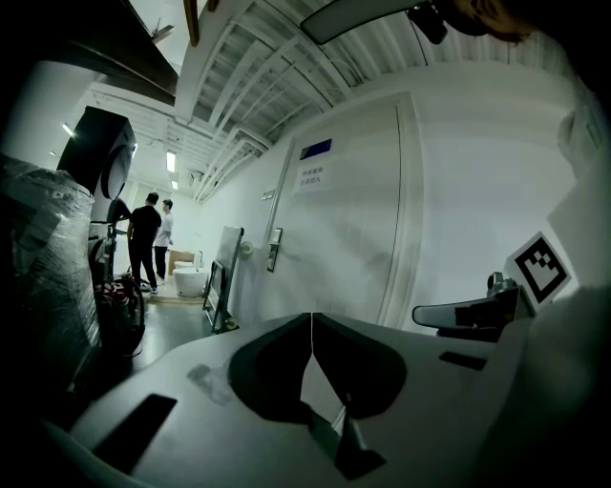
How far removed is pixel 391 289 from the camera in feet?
1.70

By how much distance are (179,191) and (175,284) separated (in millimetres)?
3866

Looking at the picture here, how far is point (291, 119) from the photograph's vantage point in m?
1.44

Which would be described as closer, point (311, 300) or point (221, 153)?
point (311, 300)

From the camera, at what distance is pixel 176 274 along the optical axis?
1.93m

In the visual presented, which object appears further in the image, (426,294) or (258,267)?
(258,267)

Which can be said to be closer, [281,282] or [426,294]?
[426,294]

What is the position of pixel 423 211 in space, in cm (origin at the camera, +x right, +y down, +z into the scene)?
(46.8, -13.2, 48.6)

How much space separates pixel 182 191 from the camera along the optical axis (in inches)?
153.79

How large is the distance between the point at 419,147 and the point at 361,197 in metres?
0.40

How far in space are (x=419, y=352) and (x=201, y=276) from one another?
10.007 ft

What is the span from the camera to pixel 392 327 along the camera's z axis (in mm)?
473

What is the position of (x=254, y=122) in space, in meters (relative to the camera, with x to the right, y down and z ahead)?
(-0.677, -1.540, 1.449)

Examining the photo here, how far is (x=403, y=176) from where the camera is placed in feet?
1.83

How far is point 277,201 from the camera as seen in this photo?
3.774 feet

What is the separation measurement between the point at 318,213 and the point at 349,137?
55.4 cm

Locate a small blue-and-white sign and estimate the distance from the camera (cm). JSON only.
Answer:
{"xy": [317, 149], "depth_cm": 96.1}

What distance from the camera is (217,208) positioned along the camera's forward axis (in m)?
2.75
